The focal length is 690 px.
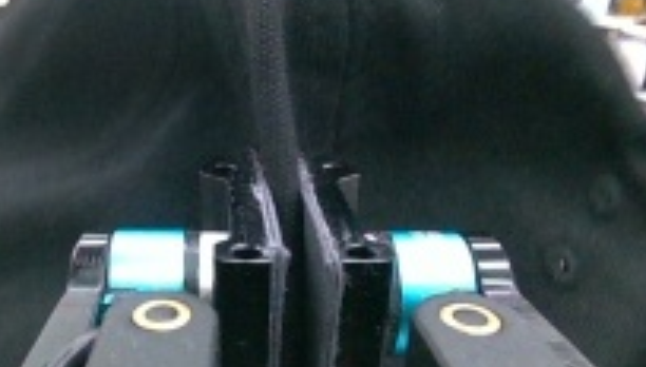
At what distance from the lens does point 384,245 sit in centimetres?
8.9

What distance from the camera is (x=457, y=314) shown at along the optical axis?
0.254 feet

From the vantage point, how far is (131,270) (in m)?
0.082

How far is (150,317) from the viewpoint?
0.070 metres

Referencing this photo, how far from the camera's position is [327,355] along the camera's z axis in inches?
3.44
